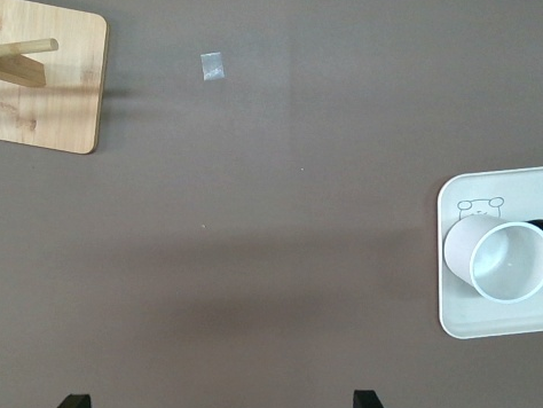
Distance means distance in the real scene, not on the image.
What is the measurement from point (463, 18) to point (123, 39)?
1.321 ft

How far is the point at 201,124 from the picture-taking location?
544 mm

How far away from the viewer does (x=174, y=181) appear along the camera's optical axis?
1.805 feet

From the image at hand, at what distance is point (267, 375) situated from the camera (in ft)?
1.931

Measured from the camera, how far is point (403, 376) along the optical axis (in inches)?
23.64

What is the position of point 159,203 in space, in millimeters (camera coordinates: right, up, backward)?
(-140, 0, -552)

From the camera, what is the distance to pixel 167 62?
533 millimetres

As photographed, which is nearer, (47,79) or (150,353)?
(47,79)

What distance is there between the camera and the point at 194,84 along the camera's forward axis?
1.765 feet

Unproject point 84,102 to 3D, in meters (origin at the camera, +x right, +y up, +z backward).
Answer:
(-0.222, 0.120, -0.525)

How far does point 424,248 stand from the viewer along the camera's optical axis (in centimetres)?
58.0

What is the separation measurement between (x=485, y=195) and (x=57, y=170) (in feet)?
1.762

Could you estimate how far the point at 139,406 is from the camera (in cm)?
58.3

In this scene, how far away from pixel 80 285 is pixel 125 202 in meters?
0.126

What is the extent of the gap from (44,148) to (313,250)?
35.7cm

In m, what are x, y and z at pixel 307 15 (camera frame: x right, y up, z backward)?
(0.042, 0.220, -0.537)

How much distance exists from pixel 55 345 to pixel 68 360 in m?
0.026

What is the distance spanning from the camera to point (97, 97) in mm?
526

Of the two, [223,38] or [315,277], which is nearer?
[223,38]

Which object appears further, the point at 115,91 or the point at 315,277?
the point at 315,277

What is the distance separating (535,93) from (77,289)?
2.052ft
